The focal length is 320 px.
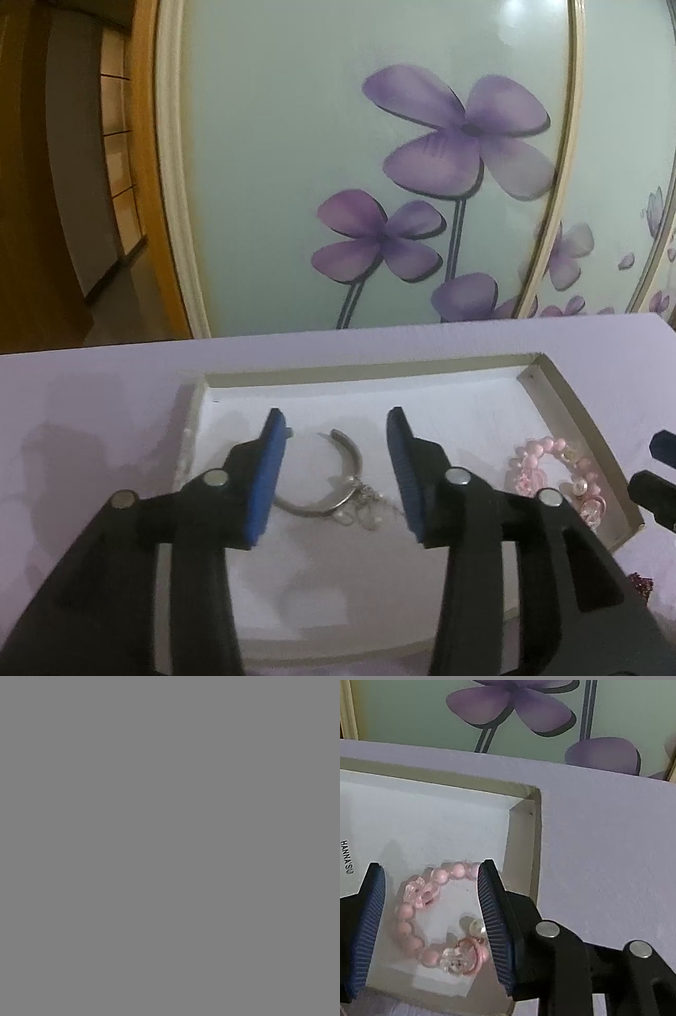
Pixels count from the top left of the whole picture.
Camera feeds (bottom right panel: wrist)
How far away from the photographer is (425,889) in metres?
0.21

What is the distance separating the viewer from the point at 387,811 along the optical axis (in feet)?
0.85

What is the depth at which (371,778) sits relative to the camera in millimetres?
274

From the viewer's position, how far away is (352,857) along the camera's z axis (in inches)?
8.77

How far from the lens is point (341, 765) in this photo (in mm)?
270

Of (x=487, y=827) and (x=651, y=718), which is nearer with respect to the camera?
(x=487, y=827)

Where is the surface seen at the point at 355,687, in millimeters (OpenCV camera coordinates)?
(-336, -362, 589)

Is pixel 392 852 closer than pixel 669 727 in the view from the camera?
Yes

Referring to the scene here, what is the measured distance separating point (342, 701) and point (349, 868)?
0.58 metres

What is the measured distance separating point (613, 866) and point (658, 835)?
7.2 cm

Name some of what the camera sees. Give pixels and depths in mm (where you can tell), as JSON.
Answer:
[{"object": "table", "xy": [664, 894], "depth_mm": 242}, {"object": "tray wall", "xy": [528, 837], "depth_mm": 258}, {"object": "pink bead bracelet", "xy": [433, 920]}]

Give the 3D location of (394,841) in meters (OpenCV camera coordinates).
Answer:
(-0.090, -0.004, 0.240)

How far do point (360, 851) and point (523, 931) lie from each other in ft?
0.61

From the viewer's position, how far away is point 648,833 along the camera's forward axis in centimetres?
28.9

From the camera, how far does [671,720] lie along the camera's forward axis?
0.61m

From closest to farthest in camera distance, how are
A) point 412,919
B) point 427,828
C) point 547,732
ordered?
point 412,919
point 427,828
point 547,732

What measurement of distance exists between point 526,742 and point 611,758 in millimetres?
210

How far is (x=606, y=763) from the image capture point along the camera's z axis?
2.337 feet
